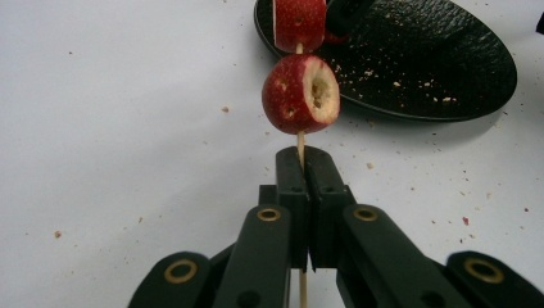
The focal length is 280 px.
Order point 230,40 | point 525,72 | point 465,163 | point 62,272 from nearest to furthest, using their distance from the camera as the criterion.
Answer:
point 62,272, point 465,163, point 230,40, point 525,72

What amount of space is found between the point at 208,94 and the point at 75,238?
110 millimetres

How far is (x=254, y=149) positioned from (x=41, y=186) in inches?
4.29

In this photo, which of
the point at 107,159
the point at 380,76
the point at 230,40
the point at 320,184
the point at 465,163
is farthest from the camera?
the point at 230,40

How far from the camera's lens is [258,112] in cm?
18.3

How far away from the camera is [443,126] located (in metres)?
0.196

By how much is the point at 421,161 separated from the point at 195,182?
138 millimetres

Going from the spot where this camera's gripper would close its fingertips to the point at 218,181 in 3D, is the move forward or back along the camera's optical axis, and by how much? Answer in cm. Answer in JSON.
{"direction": "forward", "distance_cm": 3.6}

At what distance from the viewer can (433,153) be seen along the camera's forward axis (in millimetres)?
179

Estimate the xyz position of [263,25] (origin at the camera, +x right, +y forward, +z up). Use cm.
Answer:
(-0.6, 20.6, 9.6)

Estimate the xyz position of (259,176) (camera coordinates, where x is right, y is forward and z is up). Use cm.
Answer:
(-0.7, 15.4, -1.2)

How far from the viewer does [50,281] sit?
0.371 feet

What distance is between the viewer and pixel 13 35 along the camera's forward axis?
200 millimetres

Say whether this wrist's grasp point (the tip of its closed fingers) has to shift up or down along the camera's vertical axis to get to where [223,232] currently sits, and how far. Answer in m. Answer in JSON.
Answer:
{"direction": "down", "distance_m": 0.030}

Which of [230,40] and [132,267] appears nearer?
[132,267]

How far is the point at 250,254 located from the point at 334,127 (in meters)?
0.138

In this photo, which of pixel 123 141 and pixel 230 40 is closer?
pixel 123 141

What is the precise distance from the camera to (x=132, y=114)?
17.0 centimetres

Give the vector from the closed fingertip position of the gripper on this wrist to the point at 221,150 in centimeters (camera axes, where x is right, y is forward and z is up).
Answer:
(-3.9, 4.8, 0.9)

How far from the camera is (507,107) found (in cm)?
21.8

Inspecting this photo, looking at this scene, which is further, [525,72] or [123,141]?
[525,72]

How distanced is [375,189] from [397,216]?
0.018m

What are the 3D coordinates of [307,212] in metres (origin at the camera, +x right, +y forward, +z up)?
(0.010, 0.079, -0.017)

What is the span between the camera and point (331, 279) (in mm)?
122

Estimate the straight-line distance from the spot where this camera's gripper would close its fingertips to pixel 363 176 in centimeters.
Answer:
6.6

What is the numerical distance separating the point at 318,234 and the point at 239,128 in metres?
0.108

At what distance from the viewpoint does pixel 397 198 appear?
15.6cm
